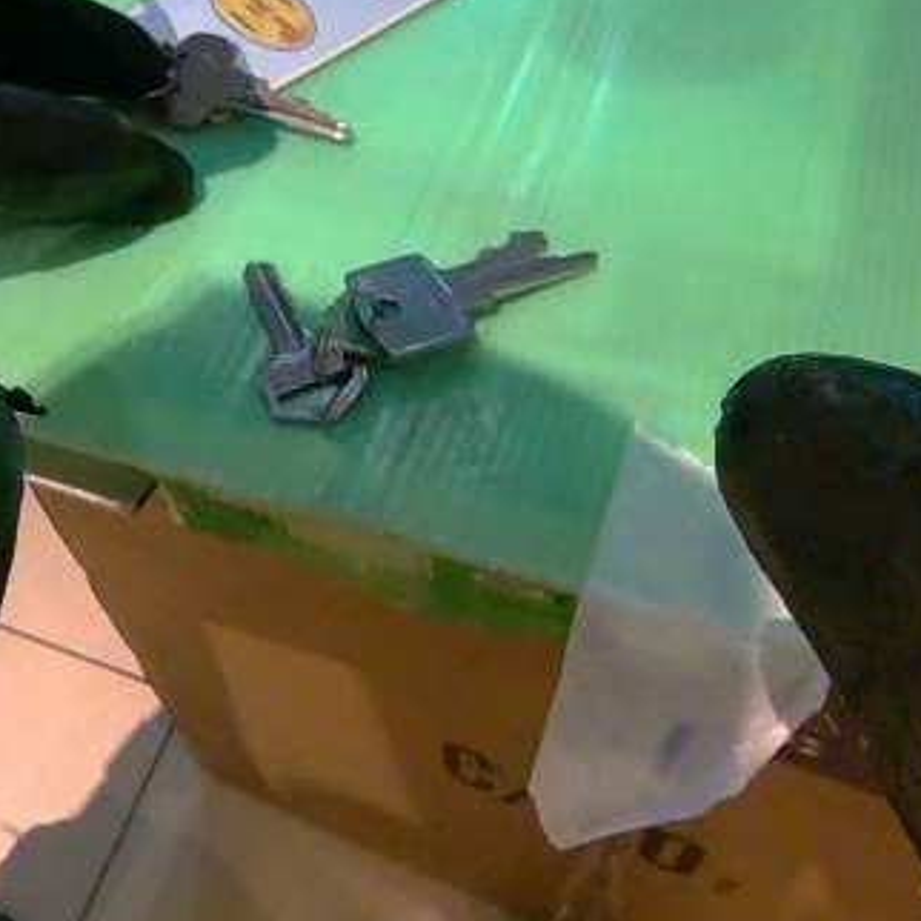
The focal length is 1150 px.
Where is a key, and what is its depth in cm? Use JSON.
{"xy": [413, 307], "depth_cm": 22.1}
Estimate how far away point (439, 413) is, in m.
0.213
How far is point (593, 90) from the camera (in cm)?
26.1
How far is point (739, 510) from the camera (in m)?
0.100
